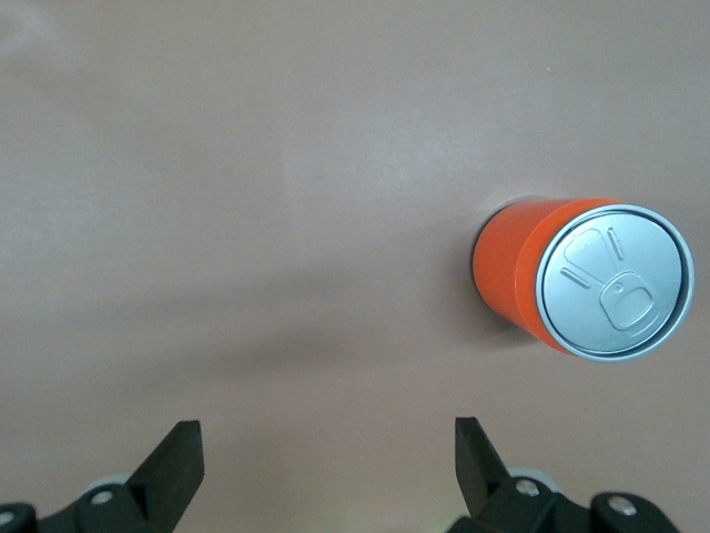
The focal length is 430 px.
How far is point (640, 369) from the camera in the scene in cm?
67.2

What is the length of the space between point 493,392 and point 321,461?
0.969ft

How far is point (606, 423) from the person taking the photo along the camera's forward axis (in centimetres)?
68.4

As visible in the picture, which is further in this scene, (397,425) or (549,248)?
(397,425)

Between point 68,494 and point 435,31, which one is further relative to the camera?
point 68,494

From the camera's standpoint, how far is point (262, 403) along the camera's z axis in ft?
2.20

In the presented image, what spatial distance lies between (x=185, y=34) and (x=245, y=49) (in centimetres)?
8.5

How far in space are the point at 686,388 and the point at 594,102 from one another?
471mm

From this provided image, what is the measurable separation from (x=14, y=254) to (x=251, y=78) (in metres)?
0.44

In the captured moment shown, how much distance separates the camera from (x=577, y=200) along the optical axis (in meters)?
0.47

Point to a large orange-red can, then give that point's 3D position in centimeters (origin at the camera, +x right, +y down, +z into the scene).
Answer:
[581, 278], at (23.1, 1.0, 44.1)

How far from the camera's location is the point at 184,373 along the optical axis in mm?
663

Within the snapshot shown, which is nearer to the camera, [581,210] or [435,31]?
[581,210]

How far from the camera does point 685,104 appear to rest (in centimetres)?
61.5

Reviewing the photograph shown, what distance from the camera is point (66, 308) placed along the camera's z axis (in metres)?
0.65

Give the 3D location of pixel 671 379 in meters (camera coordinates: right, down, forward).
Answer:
(0.498, 0.176, 0.675)

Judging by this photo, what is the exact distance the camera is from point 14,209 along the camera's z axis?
24.50 inches

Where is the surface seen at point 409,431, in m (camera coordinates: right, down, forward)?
(0.083, 0.260, 0.682)
